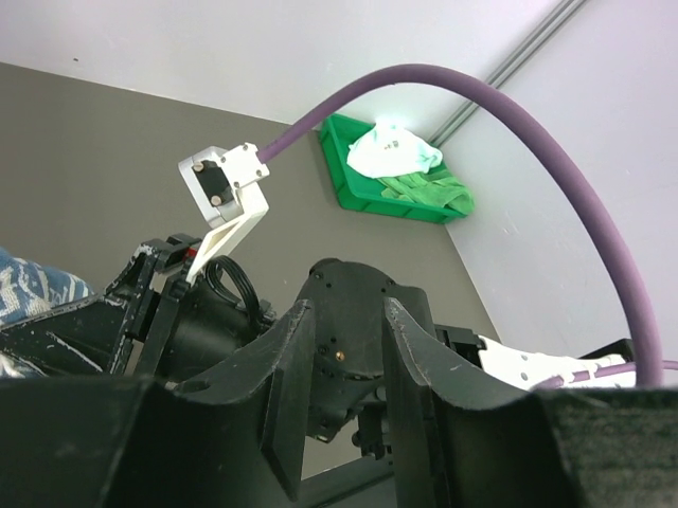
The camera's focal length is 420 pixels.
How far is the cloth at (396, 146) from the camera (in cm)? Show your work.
Physical span ≈ 13.2 cm
Endpoints: (391, 176), (400, 128)
Span in the image = sqrt((400 - 391)^2 + (176 - 128)^2) = 49 px
Depth = focal length * physical span / span in the image = 420 * 13.2 / 49 = 113.1 cm
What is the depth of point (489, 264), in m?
1.046
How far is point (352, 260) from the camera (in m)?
0.833
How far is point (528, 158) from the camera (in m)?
0.972
